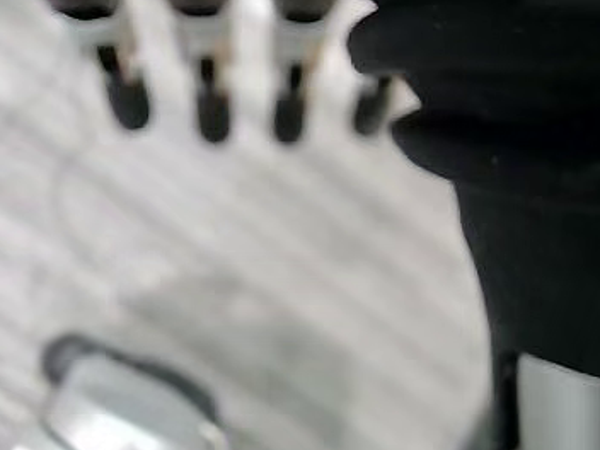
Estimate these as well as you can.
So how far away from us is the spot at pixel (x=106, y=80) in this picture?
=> roughly 16.3 centimetres
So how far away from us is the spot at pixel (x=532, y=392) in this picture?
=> roughly 7.7 centimetres
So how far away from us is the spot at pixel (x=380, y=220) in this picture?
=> roughly 63.1 centimetres
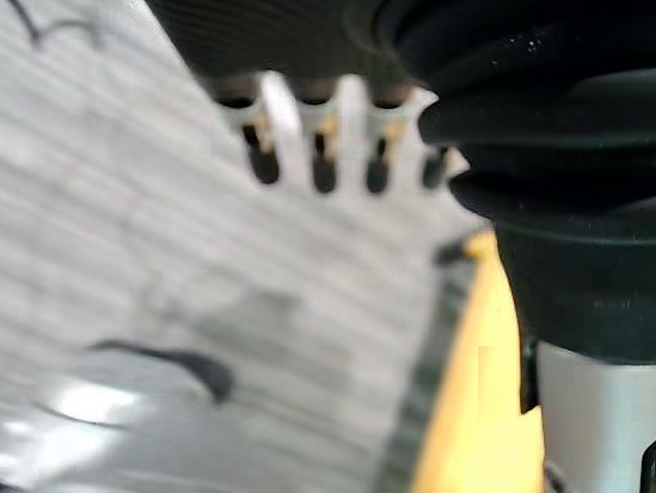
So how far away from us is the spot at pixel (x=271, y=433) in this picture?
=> roughly 49.3 centimetres
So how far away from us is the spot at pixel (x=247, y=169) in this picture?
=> roughly 58.5 centimetres
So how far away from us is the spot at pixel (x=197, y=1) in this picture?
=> roughly 7.9 centimetres
